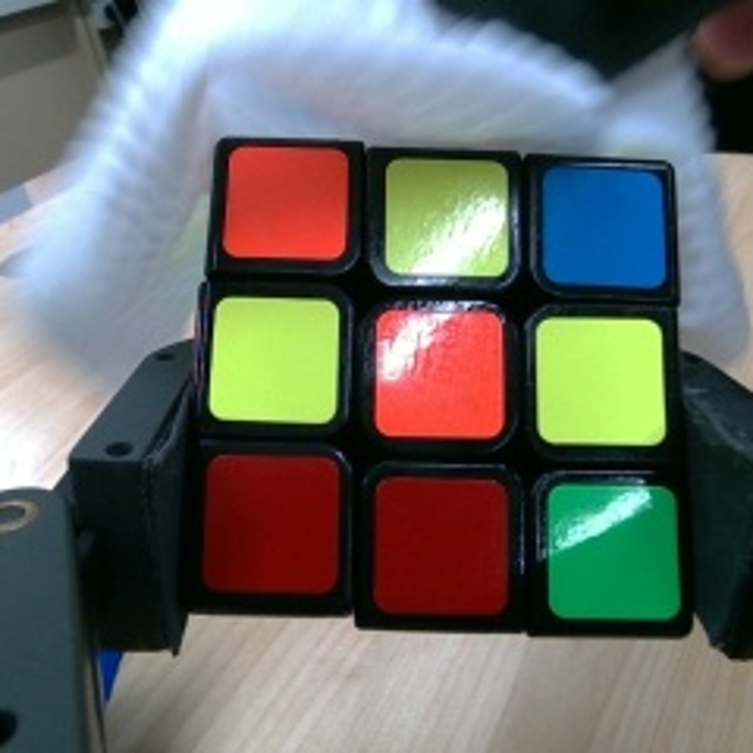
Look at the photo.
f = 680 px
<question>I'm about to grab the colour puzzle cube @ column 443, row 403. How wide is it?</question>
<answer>~5.7 centimeters.</answer>
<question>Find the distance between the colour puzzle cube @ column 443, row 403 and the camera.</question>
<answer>~8.0 centimeters.</answer>
